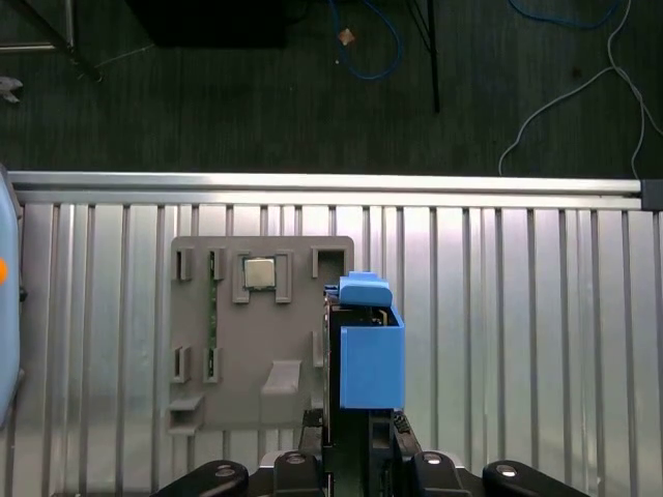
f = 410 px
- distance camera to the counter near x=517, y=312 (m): 0.48
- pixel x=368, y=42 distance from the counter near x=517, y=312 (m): 1.16
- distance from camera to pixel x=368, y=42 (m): 1.35
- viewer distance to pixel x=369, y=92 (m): 1.34
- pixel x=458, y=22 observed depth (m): 1.37
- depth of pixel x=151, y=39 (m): 1.30
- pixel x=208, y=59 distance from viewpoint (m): 1.33
